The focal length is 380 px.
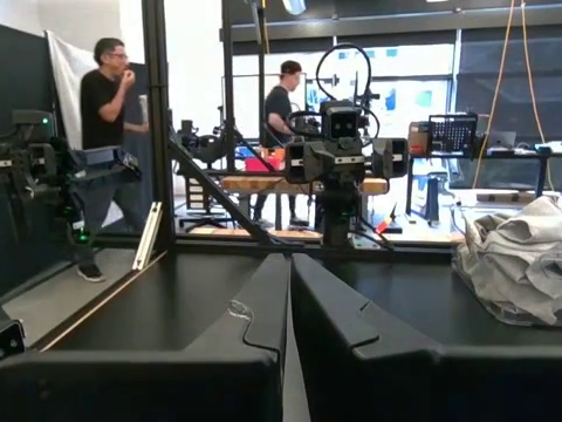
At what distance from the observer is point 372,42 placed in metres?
4.332

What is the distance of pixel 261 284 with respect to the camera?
0.275 ft

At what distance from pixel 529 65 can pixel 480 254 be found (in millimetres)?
4679

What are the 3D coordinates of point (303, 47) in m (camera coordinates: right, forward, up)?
(0.263, 4.460, 1.917)

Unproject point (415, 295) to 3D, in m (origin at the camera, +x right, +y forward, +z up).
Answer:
(0.205, 0.598, -0.130)

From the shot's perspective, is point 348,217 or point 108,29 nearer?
point 348,217

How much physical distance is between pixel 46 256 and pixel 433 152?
343.7 cm

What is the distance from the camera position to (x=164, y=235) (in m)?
0.790

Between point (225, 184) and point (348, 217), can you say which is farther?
point (225, 184)

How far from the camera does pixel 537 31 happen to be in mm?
4157

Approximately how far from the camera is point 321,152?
1.843 feet

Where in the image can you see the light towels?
(536,264)

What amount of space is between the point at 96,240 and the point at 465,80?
14.829 ft

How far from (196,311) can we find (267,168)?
55.11 inches

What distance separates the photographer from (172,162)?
0.787m

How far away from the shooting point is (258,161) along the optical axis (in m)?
2.015

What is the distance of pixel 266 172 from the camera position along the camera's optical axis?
6.240 ft
